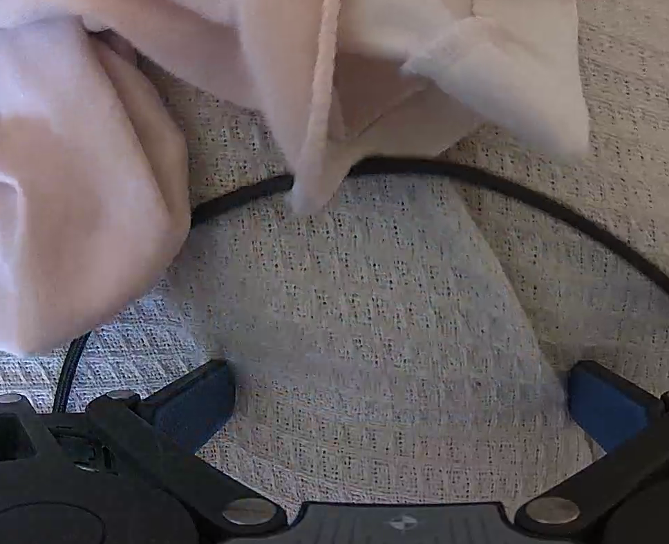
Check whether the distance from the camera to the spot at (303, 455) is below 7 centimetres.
No.
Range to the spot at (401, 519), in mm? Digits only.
61
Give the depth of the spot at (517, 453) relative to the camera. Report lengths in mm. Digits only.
115
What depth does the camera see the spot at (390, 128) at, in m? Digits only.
0.101
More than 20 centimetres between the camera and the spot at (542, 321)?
No.
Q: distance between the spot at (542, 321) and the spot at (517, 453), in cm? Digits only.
3.4
